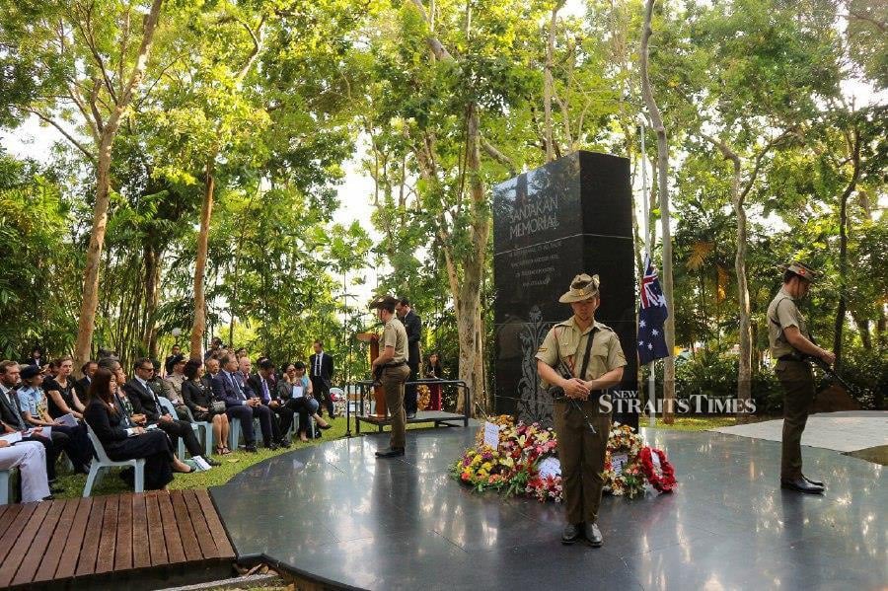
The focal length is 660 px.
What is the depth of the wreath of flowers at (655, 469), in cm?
523.4
